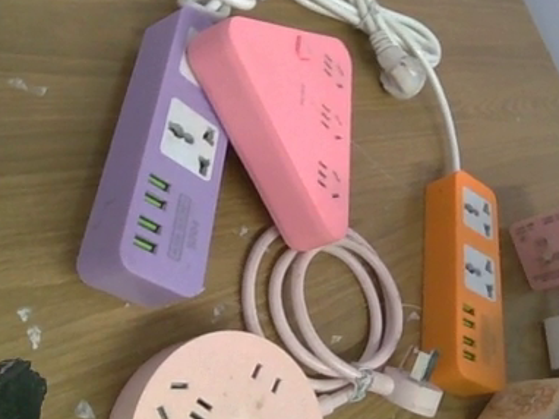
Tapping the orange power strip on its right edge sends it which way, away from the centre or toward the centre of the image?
toward the centre

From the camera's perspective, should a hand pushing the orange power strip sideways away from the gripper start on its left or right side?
left

